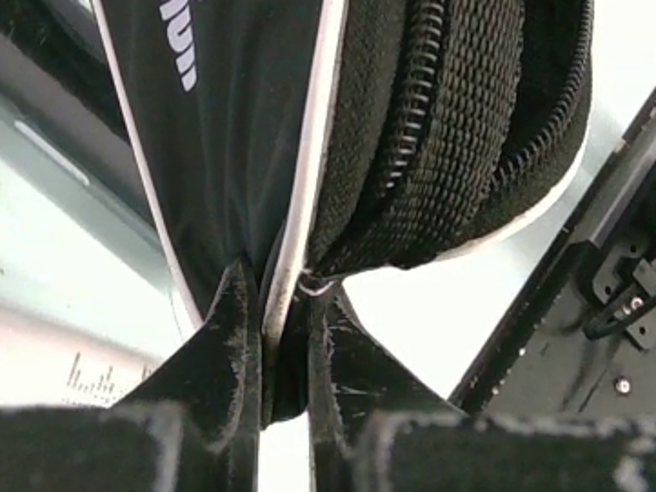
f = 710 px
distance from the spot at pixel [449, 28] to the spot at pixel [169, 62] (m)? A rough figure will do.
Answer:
about 0.07 meters
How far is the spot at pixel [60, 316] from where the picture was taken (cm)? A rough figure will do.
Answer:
about 35 centimeters
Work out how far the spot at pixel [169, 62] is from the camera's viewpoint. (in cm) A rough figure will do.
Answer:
about 16 centimeters
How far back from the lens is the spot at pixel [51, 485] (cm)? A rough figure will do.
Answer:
about 3 centimeters
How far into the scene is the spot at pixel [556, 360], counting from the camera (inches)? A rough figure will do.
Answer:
about 19 inches
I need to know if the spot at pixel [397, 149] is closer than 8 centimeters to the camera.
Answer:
no
